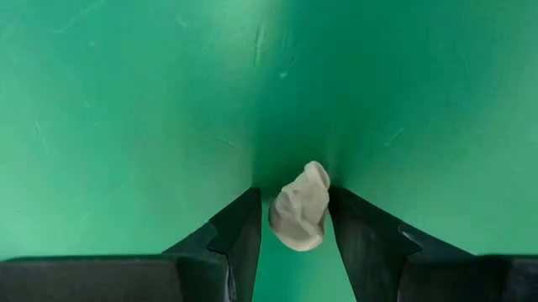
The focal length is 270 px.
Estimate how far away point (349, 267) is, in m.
0.088
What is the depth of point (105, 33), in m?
0.087
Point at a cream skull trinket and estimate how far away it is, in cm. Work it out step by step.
Pixel: (300, 208)
Edge pixels: (292, 249), (305, 165)
Size in pixels = √((305 − 292)² + (249 − 165)²) = 85 px
Actual size ≈ 3.2 cm
Depth = focal length × actual size / size in pixels = 270 × 3.2 / 85 = 10.2 cm
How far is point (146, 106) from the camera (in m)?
0.098
